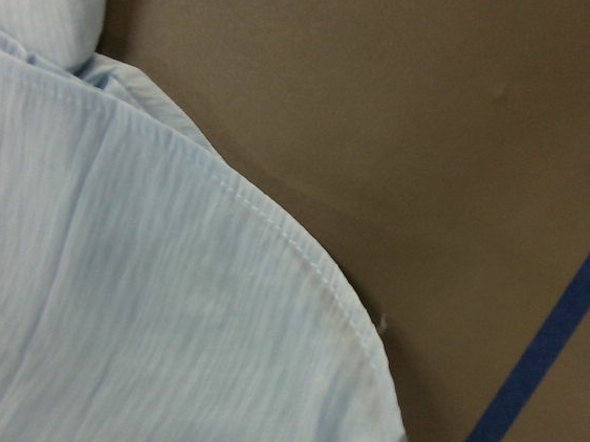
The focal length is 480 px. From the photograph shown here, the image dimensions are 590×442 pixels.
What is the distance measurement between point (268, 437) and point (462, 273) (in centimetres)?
9.0

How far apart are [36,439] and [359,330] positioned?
0.446 ft

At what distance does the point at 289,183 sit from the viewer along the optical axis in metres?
0.179

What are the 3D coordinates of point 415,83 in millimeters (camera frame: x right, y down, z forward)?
(43, -49, 171)

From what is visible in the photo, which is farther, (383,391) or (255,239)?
(255,239)

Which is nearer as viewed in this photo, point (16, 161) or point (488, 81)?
point (488, 81)

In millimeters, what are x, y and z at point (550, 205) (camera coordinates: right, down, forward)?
(88, -5, 165)

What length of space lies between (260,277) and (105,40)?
110 millimetres

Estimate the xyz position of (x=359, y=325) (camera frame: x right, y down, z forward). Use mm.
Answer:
(22, 35, 163)

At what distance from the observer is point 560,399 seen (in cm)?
16.5

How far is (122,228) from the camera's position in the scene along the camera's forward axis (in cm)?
18.4

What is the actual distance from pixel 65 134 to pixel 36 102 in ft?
0.055

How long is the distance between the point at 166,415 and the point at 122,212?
0.256 ft

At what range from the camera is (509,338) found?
16.7cm

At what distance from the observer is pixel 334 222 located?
6.94 inches

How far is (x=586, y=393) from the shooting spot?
6.43 inches

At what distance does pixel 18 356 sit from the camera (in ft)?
0.633

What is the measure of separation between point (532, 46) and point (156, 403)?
0.186m

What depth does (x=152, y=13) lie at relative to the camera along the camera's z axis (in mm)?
186

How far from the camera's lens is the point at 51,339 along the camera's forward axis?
0.189m

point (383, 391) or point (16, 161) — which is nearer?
point (383, 391)
